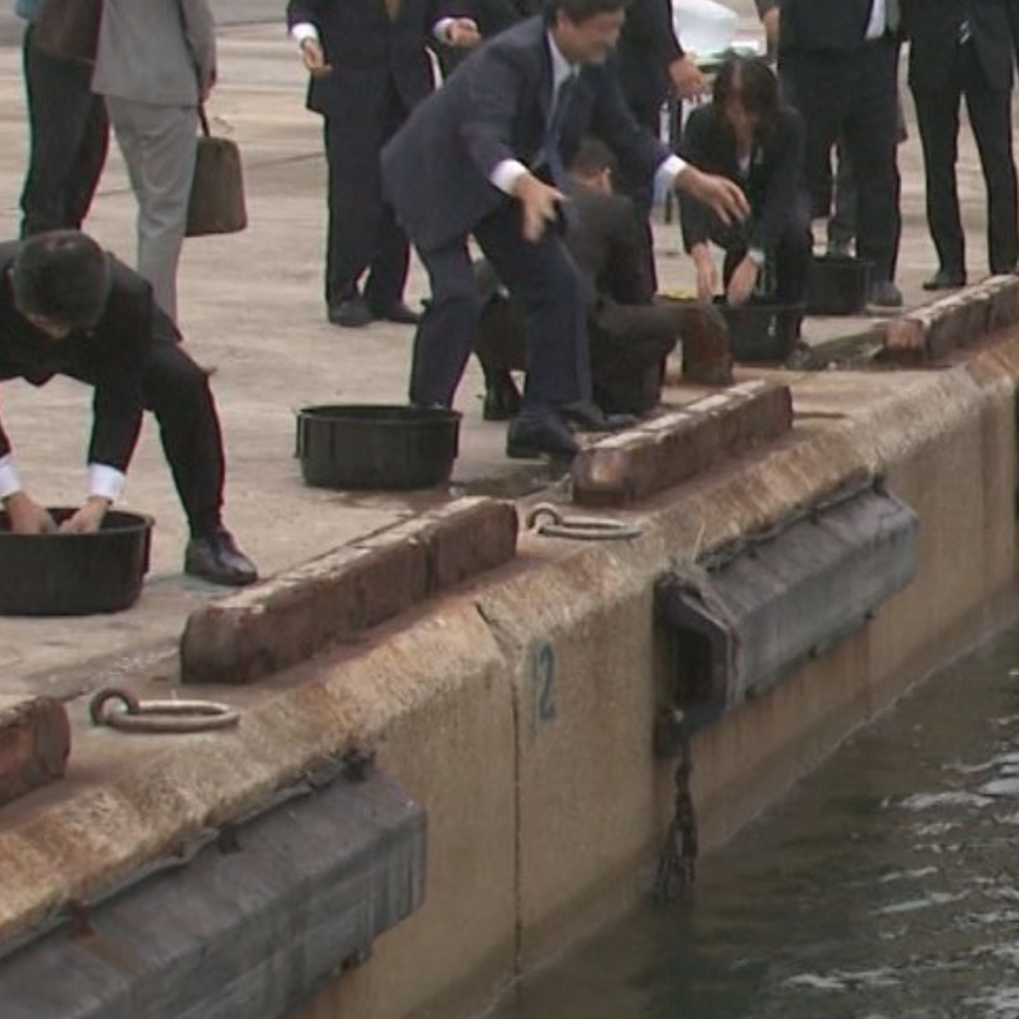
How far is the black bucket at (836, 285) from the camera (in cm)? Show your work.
Edge pixels: (836, 254), (836, 317)
Physical size ≈ 22.0 cm
Size in pixels = 317 - 254 = 63 px
Focal length ≈ 3560 px
Depth = focal length · physical size / size in pixels = 3560 · 22.0 / 63 = 1243.2 cm
